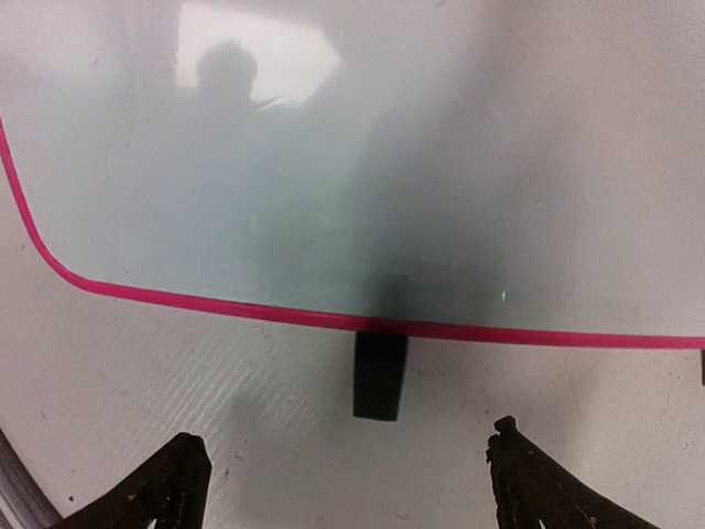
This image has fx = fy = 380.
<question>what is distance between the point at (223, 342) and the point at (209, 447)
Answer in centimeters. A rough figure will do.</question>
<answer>4</answer>
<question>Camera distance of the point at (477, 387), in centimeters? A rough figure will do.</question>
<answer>12</answer>
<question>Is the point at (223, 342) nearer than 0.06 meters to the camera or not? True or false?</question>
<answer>False.</answer>
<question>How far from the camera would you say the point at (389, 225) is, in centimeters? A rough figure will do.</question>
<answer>8</answer>
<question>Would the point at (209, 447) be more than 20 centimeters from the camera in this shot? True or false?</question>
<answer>False.</answer>
